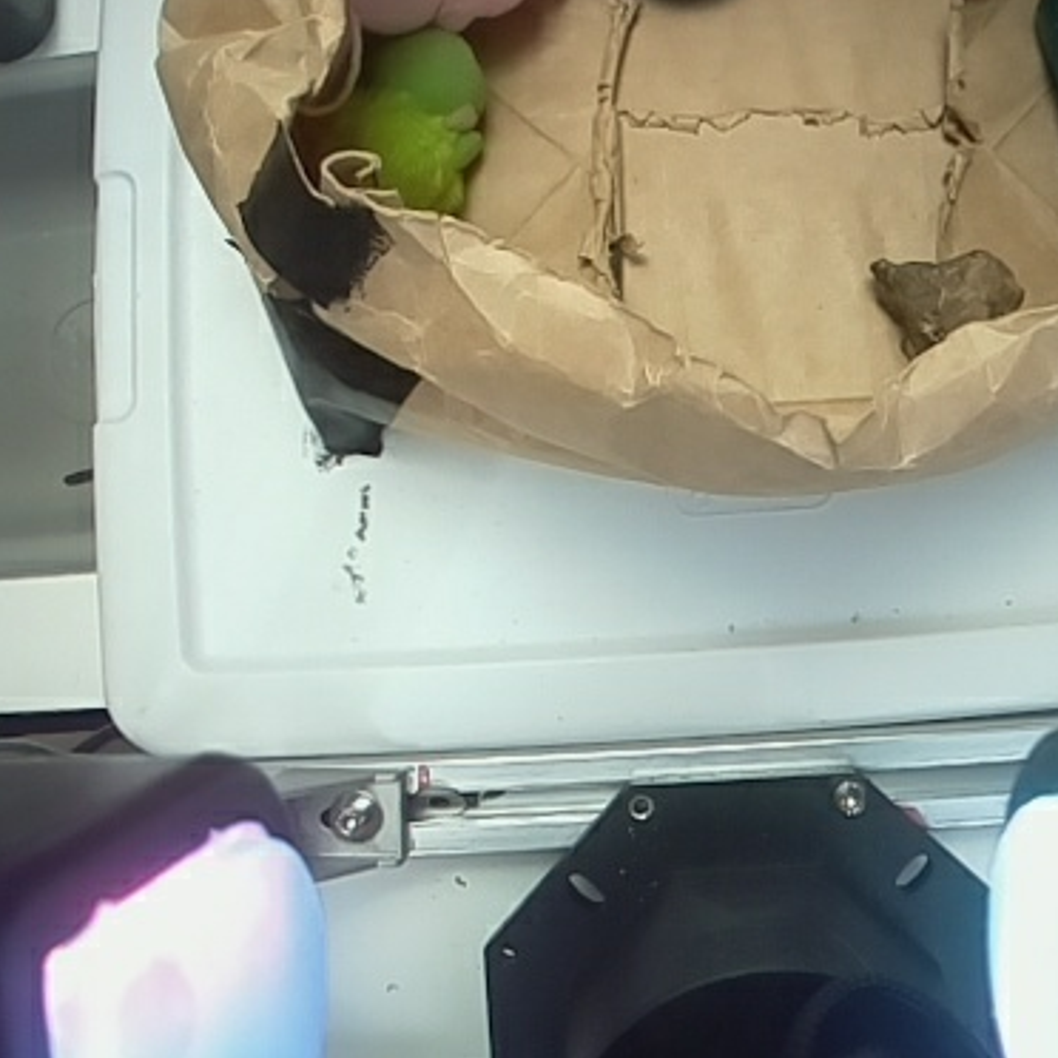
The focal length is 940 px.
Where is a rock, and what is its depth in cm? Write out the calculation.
Pixel: (945, 294)
Opposite edges: (887, 312), (999, 261)
Size in the image = √((999 − 887)² + (312 − 261)²) = 123 px
Real size ≈ 3.4 cm
Depth = focal length × real size ÷ size in the image = 940 × 3.4 ÷ 123 = 26.0 cm
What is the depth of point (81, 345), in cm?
39.3
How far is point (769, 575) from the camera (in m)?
0.292
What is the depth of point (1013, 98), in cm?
29.4
